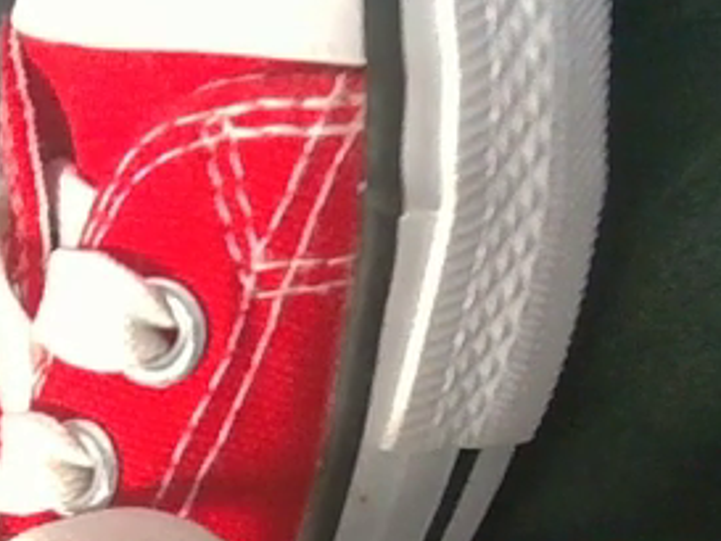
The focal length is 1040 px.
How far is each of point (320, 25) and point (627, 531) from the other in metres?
0.061

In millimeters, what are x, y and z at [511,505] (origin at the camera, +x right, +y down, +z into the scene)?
(17, 27, 120)

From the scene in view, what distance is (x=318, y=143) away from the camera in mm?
92

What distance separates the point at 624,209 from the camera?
11.6cm

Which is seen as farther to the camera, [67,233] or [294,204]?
[67,233]

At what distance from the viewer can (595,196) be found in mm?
107

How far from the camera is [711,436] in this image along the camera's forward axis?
0.107 metres

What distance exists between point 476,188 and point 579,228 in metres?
0.015

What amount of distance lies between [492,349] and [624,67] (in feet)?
0.118

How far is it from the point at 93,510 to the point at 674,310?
62 millimetres

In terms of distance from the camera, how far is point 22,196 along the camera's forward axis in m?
0.120

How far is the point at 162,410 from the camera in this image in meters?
0.094

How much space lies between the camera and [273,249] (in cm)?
9.3

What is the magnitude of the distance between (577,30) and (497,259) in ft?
0.072

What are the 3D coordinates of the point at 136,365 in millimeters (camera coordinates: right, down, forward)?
(-20, 9, 93)

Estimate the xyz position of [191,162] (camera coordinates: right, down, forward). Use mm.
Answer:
(-15, -10, 93)

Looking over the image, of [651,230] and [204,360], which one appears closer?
[204,360]

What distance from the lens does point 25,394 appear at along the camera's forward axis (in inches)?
4.22

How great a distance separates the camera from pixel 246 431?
3.70 inches
